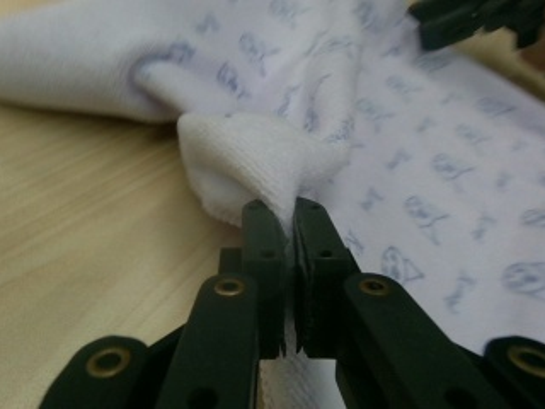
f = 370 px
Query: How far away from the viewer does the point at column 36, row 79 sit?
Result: It's about 13 centimeters away.
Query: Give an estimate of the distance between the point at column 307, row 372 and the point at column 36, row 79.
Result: About 13 centimeters, straight-line.
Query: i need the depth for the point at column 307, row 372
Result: Roughly 9 centimeters from the viewpoint.
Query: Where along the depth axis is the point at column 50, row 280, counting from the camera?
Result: It's 12 centimeters away.
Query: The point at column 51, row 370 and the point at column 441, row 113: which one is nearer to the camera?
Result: The point at column 51, row 370 is closest.
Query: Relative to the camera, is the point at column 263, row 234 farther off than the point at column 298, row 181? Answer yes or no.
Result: no
